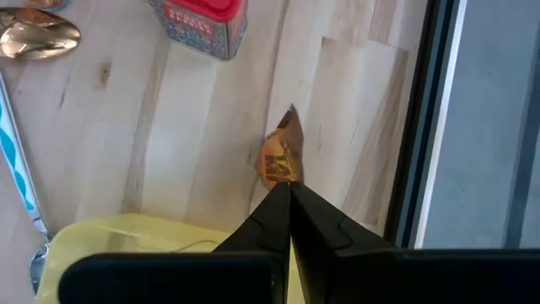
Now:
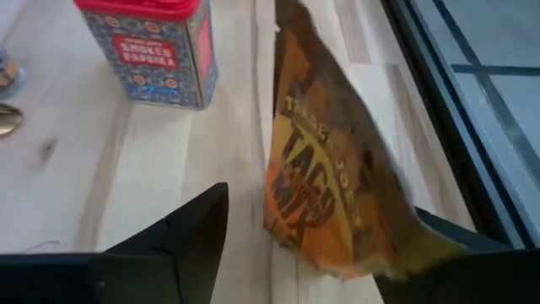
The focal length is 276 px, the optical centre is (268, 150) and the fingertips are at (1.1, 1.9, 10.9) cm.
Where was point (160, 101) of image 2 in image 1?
[194, 47]
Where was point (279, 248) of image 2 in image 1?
[261, 183]
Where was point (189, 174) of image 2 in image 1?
[211, 116]
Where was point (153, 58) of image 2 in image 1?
[194, 25]
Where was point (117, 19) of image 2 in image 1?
[171, 2]
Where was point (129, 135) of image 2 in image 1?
[167, 71]
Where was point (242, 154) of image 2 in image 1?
[252, 111]
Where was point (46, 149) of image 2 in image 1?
[103, 72]
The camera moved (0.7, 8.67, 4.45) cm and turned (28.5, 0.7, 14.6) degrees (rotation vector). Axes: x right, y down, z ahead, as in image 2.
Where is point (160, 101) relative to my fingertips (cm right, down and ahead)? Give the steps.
Match in image 1: (194, 47)
Lens distortion: small
Corrected for the turn = (194, 47) rotated by (-28.5, -0.7, -14.6) degrees = (188, 209)
Shift in y = 209 - 101 = 108 px
Pixels from centre = 209 - 150 = 59 px
Depth = (focal length · move down - pixels from centre · move ahead) / shift = (276 · 8.67 - 59 · 4.45) / 108 = (2392.92 - 262.55) / 108 = 2130.37 / 108 = 19.7 cm
Right of the camera = (x - centre x) · depth / focal length = (160 - 268) · 19.7 / 276 = -7.7 cm
Down from the camera = (y - centre y) · depth / focal length = (101 - 150) · 19.7 / 276 = -3.5 cm
From the fingertips = (right, down, depth) - fingertips = (-7.7, -3.5, 19.7) - (1.1, 1.9, 10.9) = (-8.8, -5.4, 8.8) cm
Would the fingertips close on that exact spot? no
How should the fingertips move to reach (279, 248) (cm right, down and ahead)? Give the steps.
Match in image 1: (261, 183)
Lens distortion: small
Corrected for the turn = (261, 183) rotated by (-28.5, -0.7, -14.6) degrees = (286, 345)
Shift in y = 345 - 248 = 97 px
Pixels from centre = 345 - 150 = 195 px
Depth = (focal length · move down - pixels from centre · move ahead) / shift = (276 · 8.67 - 195 · 4.45) / 97 = (2392.92 - 867.75) / 97 = 1525.17 / 97 = 15.7 cm
Right of the camera = (x - centre x) · depth / focal length = (279 - 268) · 15.7 / 276 = 0.6 cm
Down from the camera = (y - centre y) · depth / focal length = (248 - 150) · 15.7 / 276 = 5.6 cm
From the fingertips = (right, down, depth) - fingertips = (0.6, 5.6, 15.7) - (1.1, 1.9, 10.9) = (-0.5, 3.7, 4.8) cm
Would the fingertips close on that exact spot? no
